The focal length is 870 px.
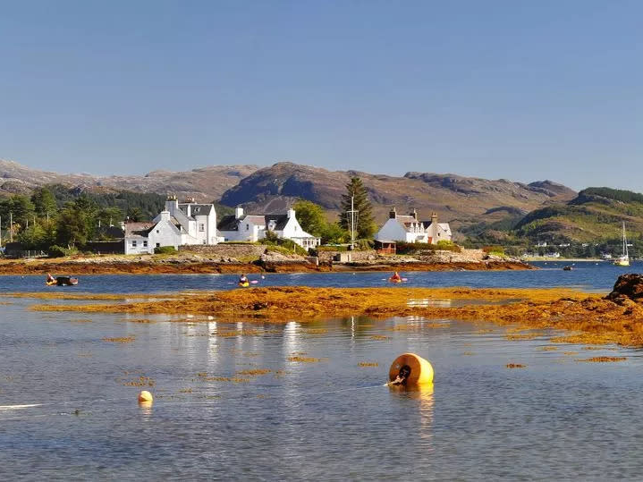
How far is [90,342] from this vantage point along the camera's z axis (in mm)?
45891

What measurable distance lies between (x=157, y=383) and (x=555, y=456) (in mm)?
16052

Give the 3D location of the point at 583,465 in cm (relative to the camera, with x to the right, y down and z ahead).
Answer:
(595, 510, 1993)

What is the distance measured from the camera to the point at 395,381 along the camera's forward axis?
30830 mm

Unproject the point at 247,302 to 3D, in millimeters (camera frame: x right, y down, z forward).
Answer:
(-5931, 4933, 69810)

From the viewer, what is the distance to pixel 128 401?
2821 cm

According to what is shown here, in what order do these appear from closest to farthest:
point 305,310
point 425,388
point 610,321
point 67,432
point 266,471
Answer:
point 266,471 → point 67,432 → point 425,388 → point 610,321 → point 305,310

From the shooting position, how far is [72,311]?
225 ft

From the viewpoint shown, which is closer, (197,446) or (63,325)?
(197,446)

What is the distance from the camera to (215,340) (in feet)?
151

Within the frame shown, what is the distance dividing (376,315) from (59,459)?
42048mm

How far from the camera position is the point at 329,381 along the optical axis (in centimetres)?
3196

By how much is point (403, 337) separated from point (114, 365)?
1635 centimetres

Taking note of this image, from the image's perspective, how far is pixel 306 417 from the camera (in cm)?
2548

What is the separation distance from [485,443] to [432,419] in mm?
3020

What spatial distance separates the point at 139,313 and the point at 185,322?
383 inches

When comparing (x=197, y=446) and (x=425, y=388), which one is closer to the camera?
(x=197, y=446)

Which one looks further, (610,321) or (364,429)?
(610,321)

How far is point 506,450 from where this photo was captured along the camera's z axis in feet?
70.2

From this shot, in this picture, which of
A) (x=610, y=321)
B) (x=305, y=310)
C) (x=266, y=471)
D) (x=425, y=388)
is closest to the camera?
(x=266, y=471)

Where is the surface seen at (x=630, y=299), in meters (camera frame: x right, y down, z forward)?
(21.05, 3.97, 59.94)

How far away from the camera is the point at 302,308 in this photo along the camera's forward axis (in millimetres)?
65238

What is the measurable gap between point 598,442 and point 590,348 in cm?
1920
